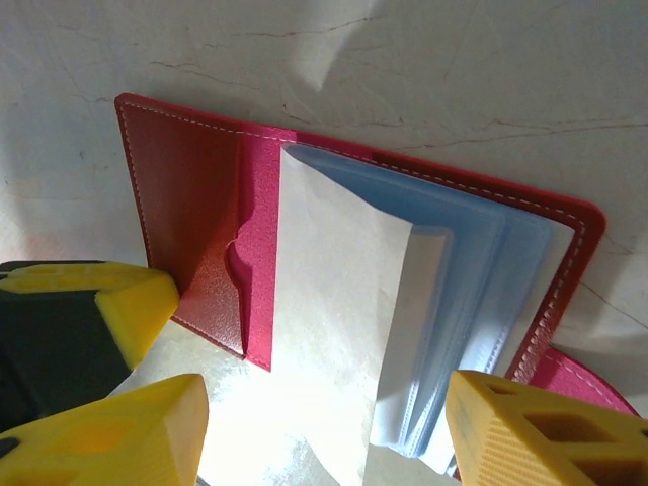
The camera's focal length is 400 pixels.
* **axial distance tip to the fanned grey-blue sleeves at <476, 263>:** 2 centimeters
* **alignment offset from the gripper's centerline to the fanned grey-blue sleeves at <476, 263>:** right by 4 centimeters, up by 2 centimeters
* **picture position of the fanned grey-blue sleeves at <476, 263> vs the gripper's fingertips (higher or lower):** higher
